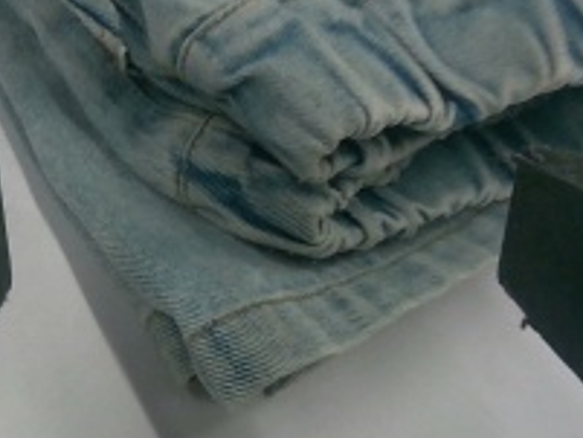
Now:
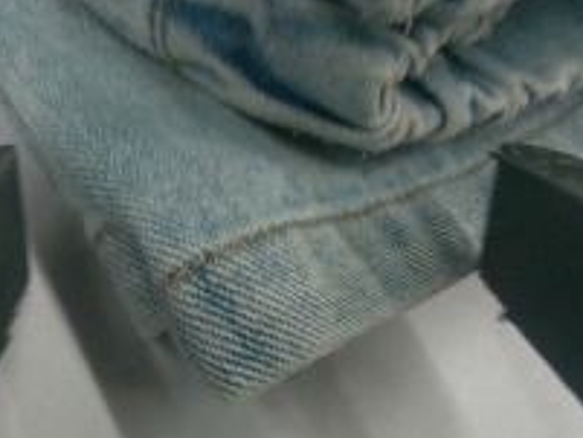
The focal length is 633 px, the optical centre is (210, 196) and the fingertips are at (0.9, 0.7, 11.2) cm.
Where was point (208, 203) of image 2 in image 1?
[214, 292]
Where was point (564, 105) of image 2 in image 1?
[461, 219]
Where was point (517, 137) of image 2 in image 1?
[428, 240]
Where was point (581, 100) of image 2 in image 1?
[473, 214]
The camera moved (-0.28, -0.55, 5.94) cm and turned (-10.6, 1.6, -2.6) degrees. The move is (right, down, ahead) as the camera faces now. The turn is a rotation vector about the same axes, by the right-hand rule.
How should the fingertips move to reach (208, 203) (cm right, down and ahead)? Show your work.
Match in image 1: (214, 292)
Lens distortion: small
Without the rotation = (214, 292) rotated by (10.6, -1.6, 2.6) degrees = (195, 174)
Shift in y = 174 - 203 = -29 px
Pixels from centre = 174 - 196 = -22 px
Depth = (focal length × move down - pixels from centre × move ahead) / shift = (633 × (-0.55) - (-22) × 5.94) / (-29) = (-348.15 - (-130.68)) / (-29) = -217.47 / (-29) = 7.5 cm
Right of the camera = (x - centre x) × depth / focal length = (208 - 210) × 7.5 / 633 = 0.0 cm
Down from the camera = (y - centre y) × depth / focal length = (203 - 196) × 7.5 / 633 = 0.1 cm
Offset = (right, down, depth) - fingertips = (0.0, 0.1, 7.5) - (0.9, 0.7, 11.2) = (-0.9, -0.6, -3.7) cm
Between the fingers? maybe
